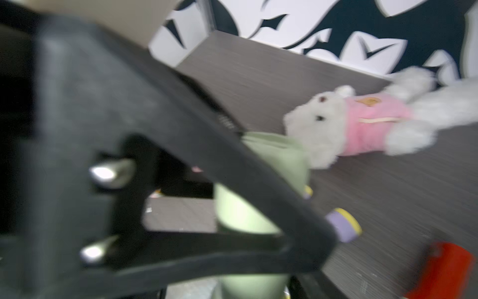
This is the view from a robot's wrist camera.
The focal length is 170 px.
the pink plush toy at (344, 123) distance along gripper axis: 21.2 centimetres
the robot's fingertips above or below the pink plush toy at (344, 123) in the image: Below
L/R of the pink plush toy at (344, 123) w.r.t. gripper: Right
